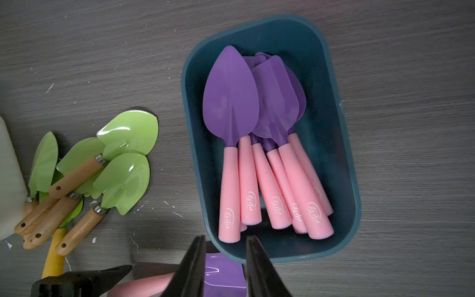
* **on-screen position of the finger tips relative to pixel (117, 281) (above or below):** above
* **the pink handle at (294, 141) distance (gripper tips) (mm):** 157
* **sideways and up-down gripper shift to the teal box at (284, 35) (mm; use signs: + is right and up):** (62, 112)
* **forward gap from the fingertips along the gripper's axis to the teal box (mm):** 164
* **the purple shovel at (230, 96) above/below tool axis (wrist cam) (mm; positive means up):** 50
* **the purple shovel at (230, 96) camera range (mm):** 211
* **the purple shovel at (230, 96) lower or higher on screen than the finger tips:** higher
